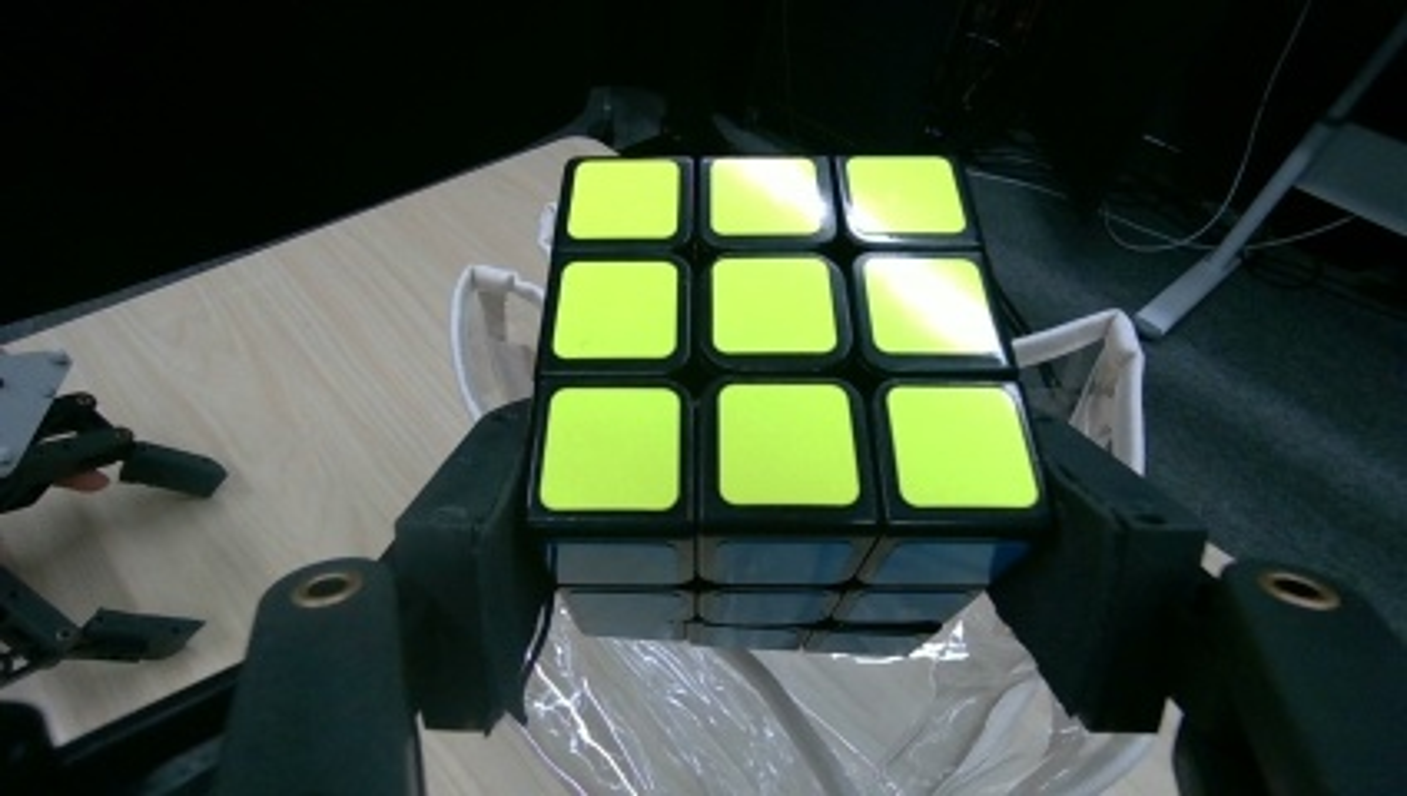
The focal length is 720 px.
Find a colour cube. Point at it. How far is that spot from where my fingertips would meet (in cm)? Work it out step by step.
Where the fingertips would meet: pixel (759, 439), depth ≈ 11.2 cm
Colour cube: pixel (788, 489), depth ≈ 7.6 cm
Ahead = object depth - fingertip depth = 7.6 - 11.2 = -3.6 cm
Right of the fingertips ≈ 0.0 cm
Down from the fingertips ≈ 0.3 cm
Straight-line distance = √(ahead² + right² + down²) = √((-3.6)² + 0.0² + 0.3²) = 3.6 cm
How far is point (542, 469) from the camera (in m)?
0.077
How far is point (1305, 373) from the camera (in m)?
1.535
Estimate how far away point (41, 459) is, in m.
0.308
